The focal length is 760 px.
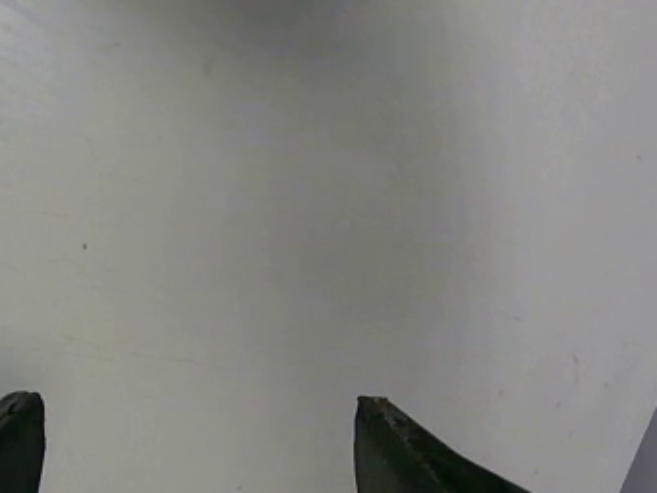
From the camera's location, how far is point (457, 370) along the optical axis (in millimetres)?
464

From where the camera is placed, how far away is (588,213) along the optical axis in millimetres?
531

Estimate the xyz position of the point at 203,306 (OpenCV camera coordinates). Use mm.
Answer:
(-50, 24, 302)

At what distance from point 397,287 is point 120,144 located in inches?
7.23

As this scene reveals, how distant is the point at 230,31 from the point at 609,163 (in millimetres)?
337

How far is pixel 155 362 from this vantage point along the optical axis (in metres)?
0.290

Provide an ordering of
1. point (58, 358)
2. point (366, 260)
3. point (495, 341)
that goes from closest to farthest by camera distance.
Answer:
point (58, 358) < point (366, 260) < point (495, 341)

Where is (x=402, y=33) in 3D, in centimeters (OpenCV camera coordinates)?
(3.1, -9.2, 34.9)

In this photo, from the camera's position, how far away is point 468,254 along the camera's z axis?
1.433ft

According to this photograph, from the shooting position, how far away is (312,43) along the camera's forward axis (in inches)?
12.20

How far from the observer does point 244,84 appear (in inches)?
11.39

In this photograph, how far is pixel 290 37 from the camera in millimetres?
301

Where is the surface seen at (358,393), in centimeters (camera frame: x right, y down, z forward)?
(1.5, 7.7, 39.6)

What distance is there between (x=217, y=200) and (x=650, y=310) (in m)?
0.492

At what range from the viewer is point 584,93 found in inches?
19.01

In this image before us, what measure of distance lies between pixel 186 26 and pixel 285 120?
0.061 m

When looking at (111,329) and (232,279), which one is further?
(232,279)

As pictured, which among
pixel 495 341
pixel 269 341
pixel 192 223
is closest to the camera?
pixel 192 223

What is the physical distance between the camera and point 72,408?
0.267m

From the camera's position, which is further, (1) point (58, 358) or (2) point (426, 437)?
(1) point (58, 358)

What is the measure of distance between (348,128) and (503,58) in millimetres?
116

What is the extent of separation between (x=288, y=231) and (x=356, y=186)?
0.142ft

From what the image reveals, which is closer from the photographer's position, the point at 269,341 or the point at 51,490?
the point at 51,490
